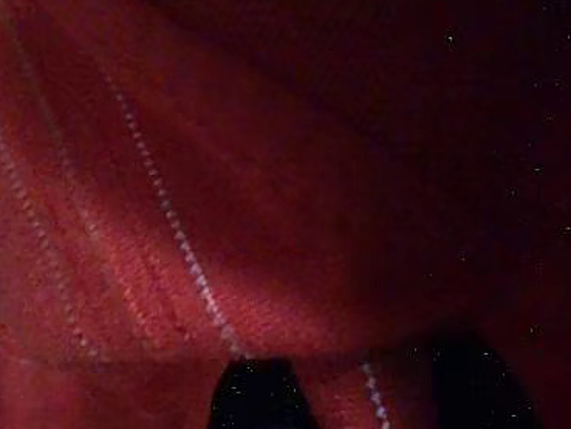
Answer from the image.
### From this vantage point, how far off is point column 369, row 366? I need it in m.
Around 0.070 meters.

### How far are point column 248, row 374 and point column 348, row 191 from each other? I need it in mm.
I get 23 millimeters.

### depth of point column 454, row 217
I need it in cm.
Around 7.3 centimeters.

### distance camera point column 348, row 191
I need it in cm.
About 6.9 centimeters.

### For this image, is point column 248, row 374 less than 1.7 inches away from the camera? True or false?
false

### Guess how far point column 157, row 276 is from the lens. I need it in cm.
It's 7.5 centimeters away.

